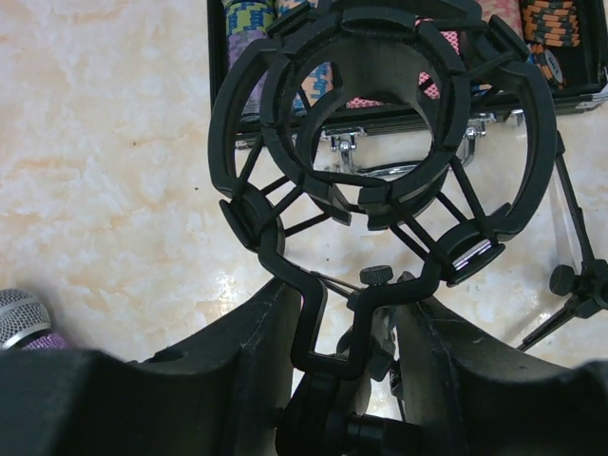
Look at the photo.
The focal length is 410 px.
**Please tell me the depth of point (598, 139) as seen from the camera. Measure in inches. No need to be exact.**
12 in

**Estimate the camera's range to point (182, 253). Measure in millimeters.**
364 mm

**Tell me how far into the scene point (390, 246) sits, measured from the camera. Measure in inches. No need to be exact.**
13 in

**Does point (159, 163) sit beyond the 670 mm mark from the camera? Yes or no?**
no

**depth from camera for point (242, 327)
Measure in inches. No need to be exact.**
4 in

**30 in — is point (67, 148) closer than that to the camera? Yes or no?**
yes

